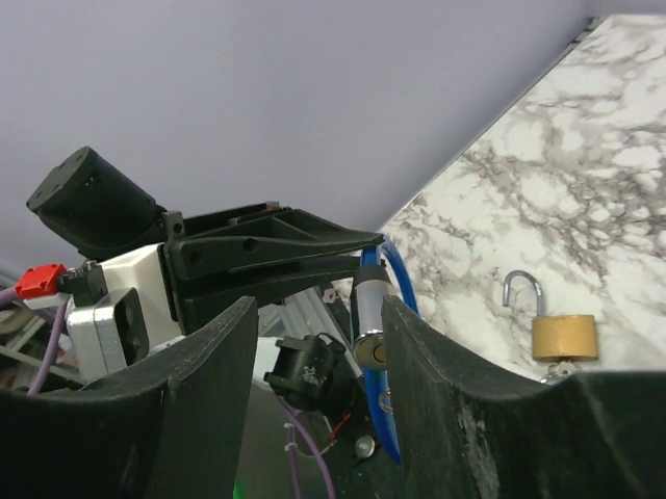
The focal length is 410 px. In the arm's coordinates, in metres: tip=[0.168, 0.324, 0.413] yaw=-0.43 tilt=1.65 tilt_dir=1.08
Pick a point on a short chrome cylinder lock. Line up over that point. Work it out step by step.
Short chrome cylinder lock: at (373, 286)
Where the gripper would land: (372, 349)
Gap right in the image ≈ 0.000 m
Gap up in the image ≈ 0.038 m
Image right, in the arm's axes = (cos(yaw), sin(yaw)) = (cos(-0.43), sin(-0.43)) = (0.909, -0.417)
Image up, in the arm's axes = (-sin(yaw), cos(yaw)) = (0.417, 0.909)
Move = gap right × image right + gap up × image up = 0.000 × (0.909, -0.417) + 0.038 × (0.417, 0.909) = (0.016, 0.035) m
Goal = tip + move = (0.168, 0.324) + (0.016, 0.035) = (0.184, 0.359) m
Length of the move = √(0.016² + 0.035²) = 0.038 m
Already lined up (within 0.02 m)? 0.038 ≥ 0.02, so no
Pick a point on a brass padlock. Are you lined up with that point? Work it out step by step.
Brass padlock: at (560, 337)
Where the gripper would land: (372, 349)
Gap right in the image ≈ 0.052 m
Gap up in the image ≈ 0.166 m
Image right, in the arm's axes = (cos(yaw), sin(yaw)) = (cos(-0.43), sin(-0.43)) = (0.909, -0.417)
Image up, in the arm's axes = (-sin(yaw), cos(yaw)) = (0.417, 0.909)
Move = gap right × image right + gap up × image up = 0.052 × (0.909, -0.417) + 0.166 × (0.417, 0.909) = (0.116, 0.129) m
Goal = tip + move = (0.168, 0.324) + (0.116, 0.129) = (0.284, 0.453) m
Length of the move = √(0.116² + 0.129²) = 0.173 m
Lined up (within 0.02 m)? 0.173 ≥ 0.02, so no
